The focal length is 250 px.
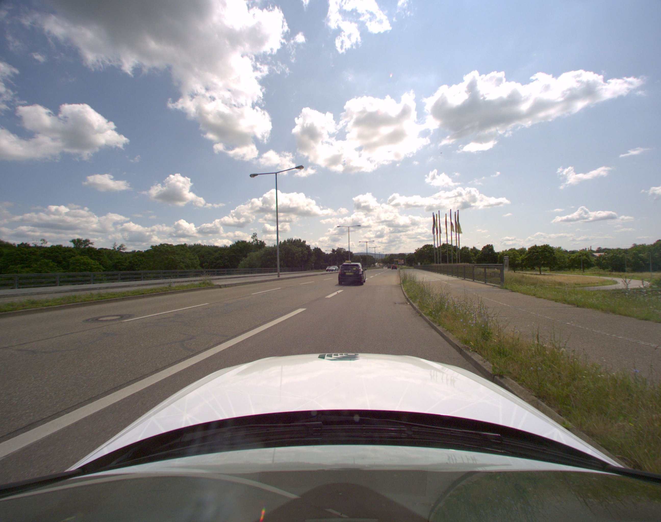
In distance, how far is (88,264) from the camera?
72606 millimetres

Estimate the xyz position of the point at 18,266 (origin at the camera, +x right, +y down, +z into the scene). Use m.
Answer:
(-85.51, 1.81, 66.90)

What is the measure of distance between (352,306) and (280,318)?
2847 millimetres

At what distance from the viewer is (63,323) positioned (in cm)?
623

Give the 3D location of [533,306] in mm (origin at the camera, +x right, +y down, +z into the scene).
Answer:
(5781, 1343, 7191)

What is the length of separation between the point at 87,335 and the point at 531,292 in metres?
13.1

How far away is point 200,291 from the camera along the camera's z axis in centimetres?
1290

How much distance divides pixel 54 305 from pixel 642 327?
49.6ft

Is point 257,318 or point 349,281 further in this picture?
point 349,281

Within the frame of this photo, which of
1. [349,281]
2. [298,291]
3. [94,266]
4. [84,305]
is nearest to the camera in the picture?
[84,305]

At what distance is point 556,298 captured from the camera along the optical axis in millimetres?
7888

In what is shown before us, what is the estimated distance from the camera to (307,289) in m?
14.2

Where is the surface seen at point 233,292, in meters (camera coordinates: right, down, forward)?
(-5.14, 1.67, 12.50)

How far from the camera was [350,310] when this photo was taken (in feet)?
26.3

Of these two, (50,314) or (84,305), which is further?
(84,305)

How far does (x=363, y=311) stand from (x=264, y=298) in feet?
15.6

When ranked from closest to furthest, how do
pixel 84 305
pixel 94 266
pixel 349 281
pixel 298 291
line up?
pixel 84 305 < pixel 298 291 < pixel 349 281 < pixel 94 266

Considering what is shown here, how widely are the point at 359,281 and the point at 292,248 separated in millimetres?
51138

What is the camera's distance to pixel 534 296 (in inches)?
342

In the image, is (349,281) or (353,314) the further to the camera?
(349,281)

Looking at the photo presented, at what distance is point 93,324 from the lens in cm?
617

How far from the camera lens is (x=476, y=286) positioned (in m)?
12.2

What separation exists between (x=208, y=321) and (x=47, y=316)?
474cm
